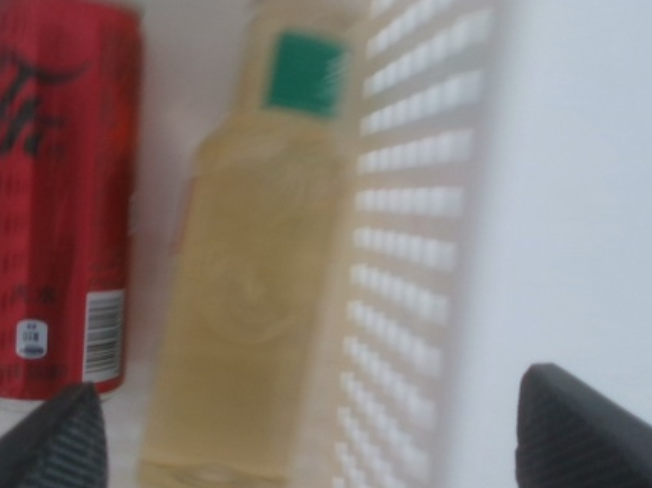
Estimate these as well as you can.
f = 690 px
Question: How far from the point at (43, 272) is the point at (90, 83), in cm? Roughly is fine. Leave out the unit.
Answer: 6

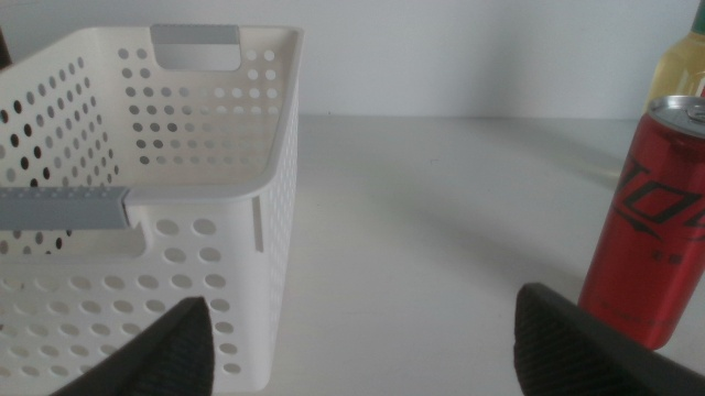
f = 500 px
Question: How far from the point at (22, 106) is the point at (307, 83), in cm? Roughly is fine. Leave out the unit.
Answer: 34

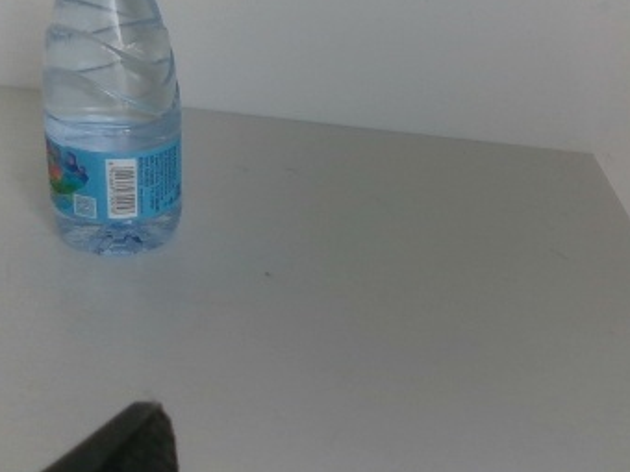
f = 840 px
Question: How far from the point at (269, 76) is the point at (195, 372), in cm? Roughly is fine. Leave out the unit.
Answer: 32

